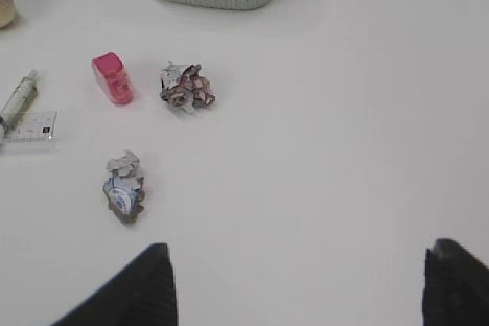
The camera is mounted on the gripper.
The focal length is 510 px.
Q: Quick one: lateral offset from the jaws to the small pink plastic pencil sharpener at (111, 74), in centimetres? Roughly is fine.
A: Probably 14 centimetres to the left.
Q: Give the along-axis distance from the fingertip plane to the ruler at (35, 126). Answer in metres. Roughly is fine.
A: Something like 0.27 metres.
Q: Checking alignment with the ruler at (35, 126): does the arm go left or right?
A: It's left for the ruler at (35, 126).
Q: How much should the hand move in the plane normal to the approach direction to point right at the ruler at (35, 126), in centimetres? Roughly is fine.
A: The gripper should go 20 centimetres to the left and 8 centimetres down.
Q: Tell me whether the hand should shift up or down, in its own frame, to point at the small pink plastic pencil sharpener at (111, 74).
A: Shift down.
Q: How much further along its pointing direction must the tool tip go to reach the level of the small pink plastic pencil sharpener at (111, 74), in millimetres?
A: Estimated 297 millimetres.
